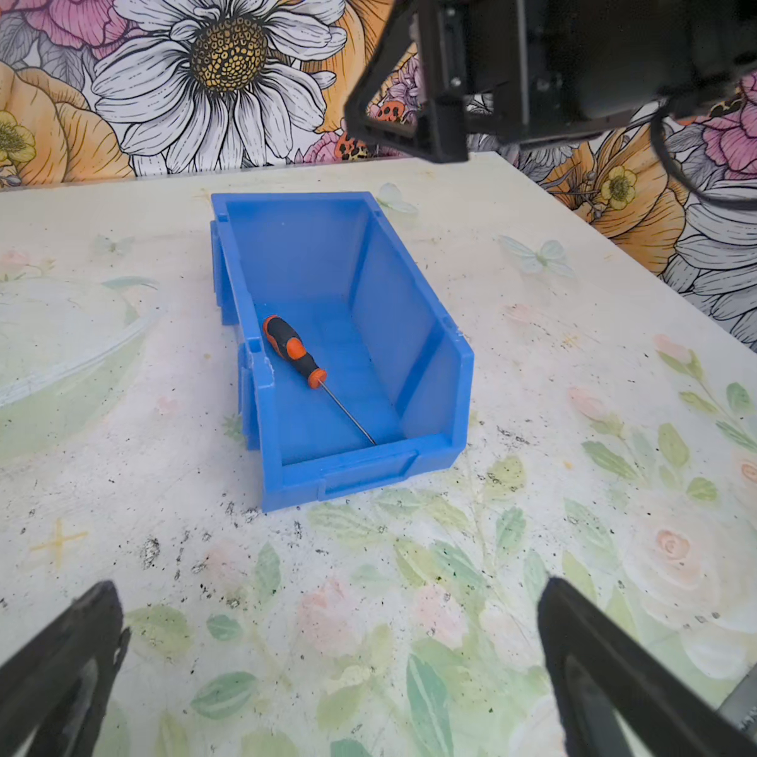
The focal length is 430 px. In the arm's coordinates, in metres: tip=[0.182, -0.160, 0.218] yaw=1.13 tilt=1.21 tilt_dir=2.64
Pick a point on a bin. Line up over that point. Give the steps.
Bin: pixel (430, 366)
Where the gripper would land: (271, 720)
Error right in the image: about 0.101 m
Error up in the image: about 0.198 m
Image right, in the arm's axes = (cos(yaw), sin(yaw)) = (cos(1.13), sin(1.13)) = (0.427, 0.904)
Image up, in the arm's axes = (-sin(yaw), cos(yaw)) = (-0.904, 0.427)
Move = error right * image right + error up * image up = 0.101 * (0.427, 0.904) + 0.198 * (-0.904, 0.427) = (-0.136, 0.176) m
Target = tip + move = (0.182, -0.160) + (-0.136, 0.176) = (0.046, 0.016) m
Length of the move = sqrt((-0.136)^2 + 0.176^2) = 0.222 m
Lined up before the move (within 0.02 m)? 0.222 >= 0.02, so no
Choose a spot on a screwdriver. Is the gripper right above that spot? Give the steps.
Screwdriver: pixel (296, 354)
Where the gripper would land: (271, 720)
Error right in the image: about 0.000 m
Error up in the image: about 0.254 m
Image right, in the arm's axes = (cos(yaw), sin(yaw)) = (cos(1.13), sin(1.13)) = (0.427, 0.904)
Image up, in the arm's axes = (-sin(yaw), cos(yaw)) = (-0.904, 0.427)
Move = error right * image right + error up * image up = 0.000 * (0.427, 0.904) + 0.254 * (-0.904, 0.427) = (-0.230, 0.108) m
Target = tip + move = (0.182, -0.160) + (-0.230, 0.108) = (-0.048, -0.052) m
Length of the move = sqrt((-0.230)^2 + 0.108^2) = 0.254 m
Lined up (within 0.02 m)? 0.254 >= 0.02, so no
